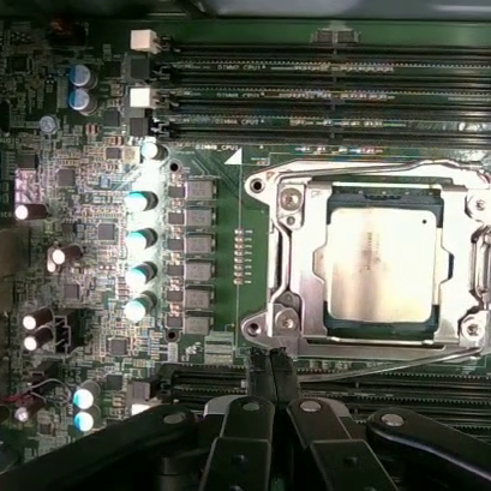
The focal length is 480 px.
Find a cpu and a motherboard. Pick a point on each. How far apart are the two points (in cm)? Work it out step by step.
Cpu: at (383, 263), depth ≈ 17.6 cm
Motherboard: at (226, 167), depth ≈ 18.5 cm
Offset across the image ≈ 6.9 cm
Depth offset = 18.5 - 17.6 = 0.9 cm
Total distance = √(offset across the image² + depth offset²) = √(6.9² + 0.9²) = 7.0 cm
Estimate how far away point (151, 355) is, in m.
0.19
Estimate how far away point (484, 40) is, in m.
0.17
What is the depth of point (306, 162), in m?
0.18
